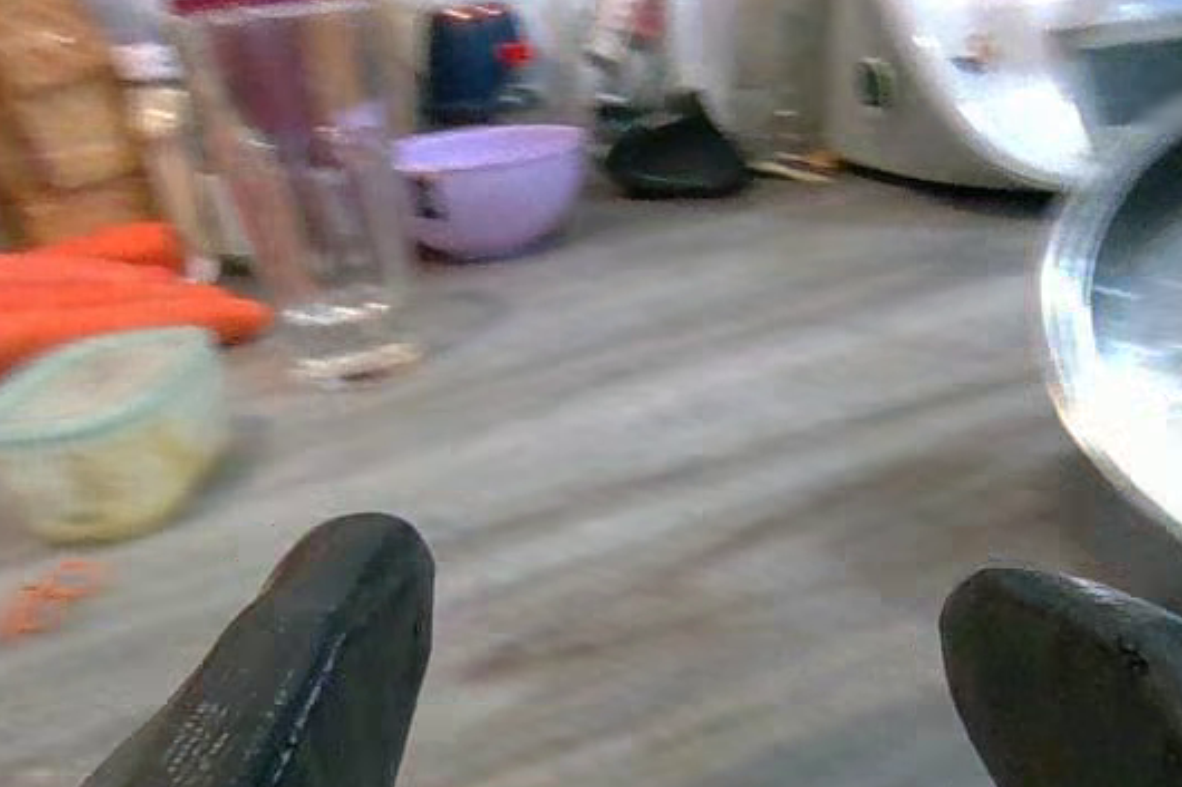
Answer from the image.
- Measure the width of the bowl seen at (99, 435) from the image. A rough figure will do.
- Edge to edge, the bowl seen at (99, 435) spans 8 centimeters.
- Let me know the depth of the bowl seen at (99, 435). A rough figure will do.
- Along the camera's viewing axis, the bowl seen at (99, 435) is 27 centimeters out.
